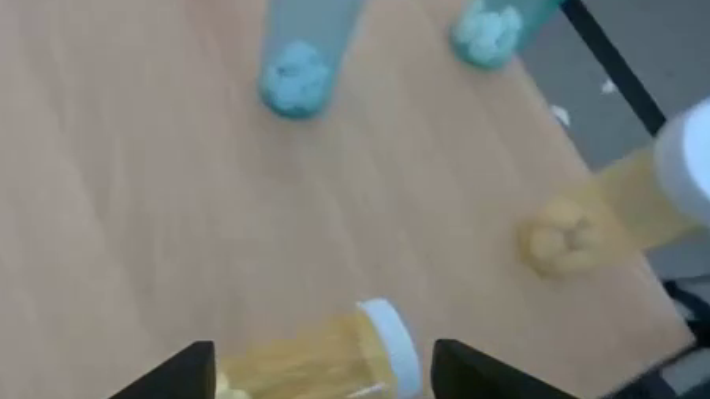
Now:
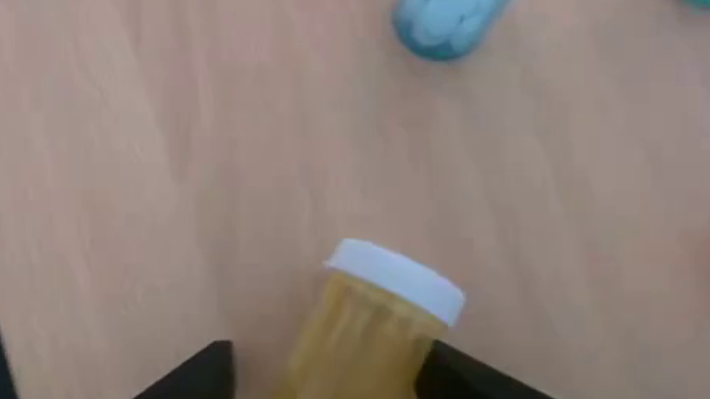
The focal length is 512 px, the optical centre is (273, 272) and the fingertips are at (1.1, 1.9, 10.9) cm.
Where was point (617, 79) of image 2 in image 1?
[429, 123]
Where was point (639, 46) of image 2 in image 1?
[441, 98]
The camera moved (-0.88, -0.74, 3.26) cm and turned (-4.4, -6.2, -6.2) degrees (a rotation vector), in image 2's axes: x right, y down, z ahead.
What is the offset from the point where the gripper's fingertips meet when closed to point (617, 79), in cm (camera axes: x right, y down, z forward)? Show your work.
Same point in image 1: (429, 123)
Lens distortion: small
With the camera's turn undone = (429, 123) rotated by (4.4, 6.2, 6.2) degrees = (515, 94)
Shift in x = 515 − 617 = -102 px
Pixels from centre = 515 − 273 = 242 px
Depth = (focal length × move right − pixels from centre × move ahead) ÷ shift = (512 × (-0.88) − 242 × 3.26) ÷ (-102) = (-450.56 − 788.92) ÷ (-102) = -1239.48 ÷ (-102) = 12.2 cm
Right of the camera = (x − centre x) × depth ÷ focal length = (617 − 273) × 12.2 ÷ 512 = 8.2 cm
Down from the camera = (y − centre y) × depth ÷ focal length = (79 − 272) × 12.2 ÷ 512 = -4.6 cm
From the fingertips = (right, down, depth) − fingertips = (8.2, -4.6, 12.2) − (1.1, 1.9, 10.9) = (7.1, -6.5, 1.3) cm
If I closed now, would that point be between the fingertips? no
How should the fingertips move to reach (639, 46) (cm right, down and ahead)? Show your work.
Same point in image 1: (441, 98)
Lens distortion: small
With the camera's turn undone = (441, 98) rotated by (4.4, 6.2, 6.2) degrees = (533, 68)
Shift in x = 533 − 639 = -106 px
Pixels from centre = 533 − 273 = 260 px
Depth = (focal length × move right − pixels from centre × move ahead) ÷ shift = (512 × (-0.88) − 260 × 3.26) ÷ (-106) = (-450.56 − 847.6) ÷ (-106) = -1298.16 ÷ (-106) = 12.2 cm
Right of the camera = (x − centre x) × depth ÷ focal length = (639 − 273) × 12.2 ÷ 512 = 8.7 cm
Down from the camera = (y − centre y) × depth ÷ focal length = (46 − 272) × 12.2 ÷ 512 = -5.4 cm
From the fingertips = (right, down, depth) − fingertips = (8.7, -5.4, 12.2) − (1.1, 1.9, 10.9) = (7.6, -7.3, 1.3) cm
If I closed now, would that point be between the fingertips? no
